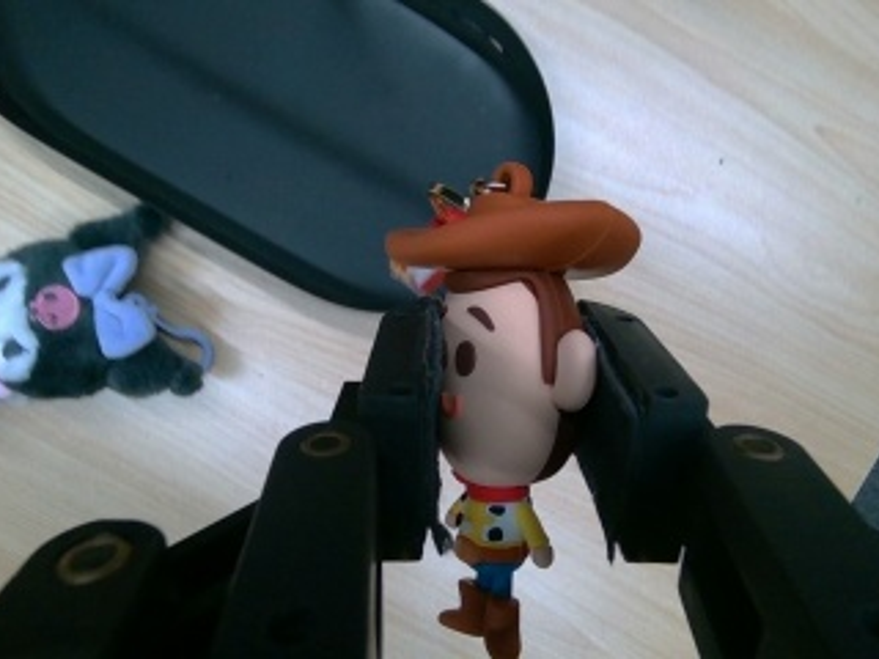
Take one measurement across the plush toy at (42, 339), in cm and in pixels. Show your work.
True size ≈ 6.8 cm
Endpoints: (35, 242), (47, 396)
Apparent size = √((47 − 35)² + (396 − 242)²) = 154 px
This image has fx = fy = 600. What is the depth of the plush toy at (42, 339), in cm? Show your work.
Depth = focal length × true size ÷ apparent size = 600 × 6.8 ÷ 154 = 26.5 cm
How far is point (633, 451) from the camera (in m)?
0.075
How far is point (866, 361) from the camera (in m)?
0.313
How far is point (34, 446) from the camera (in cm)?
30.4
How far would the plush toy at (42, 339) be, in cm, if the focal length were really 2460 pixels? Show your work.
Depth = focal length × true size ÷ apparent size = 2460 × 6.8 ÷ 154 = 108.6 cm
